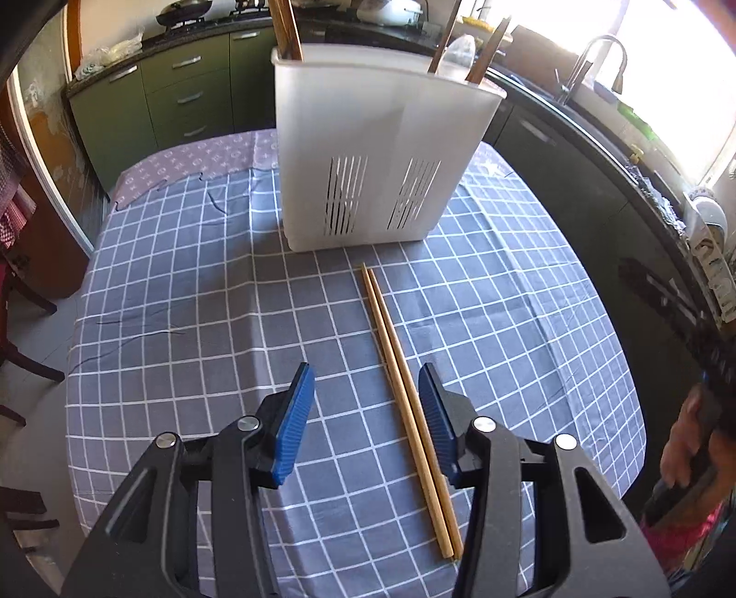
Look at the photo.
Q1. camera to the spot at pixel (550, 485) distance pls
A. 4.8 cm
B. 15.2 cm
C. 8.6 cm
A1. A

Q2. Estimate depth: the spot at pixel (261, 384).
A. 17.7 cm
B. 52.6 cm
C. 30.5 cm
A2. A

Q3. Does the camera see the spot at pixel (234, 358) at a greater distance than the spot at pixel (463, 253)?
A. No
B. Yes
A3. A

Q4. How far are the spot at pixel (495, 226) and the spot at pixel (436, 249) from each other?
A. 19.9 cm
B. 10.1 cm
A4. B

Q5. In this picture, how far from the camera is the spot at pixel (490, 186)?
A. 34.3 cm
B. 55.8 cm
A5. A

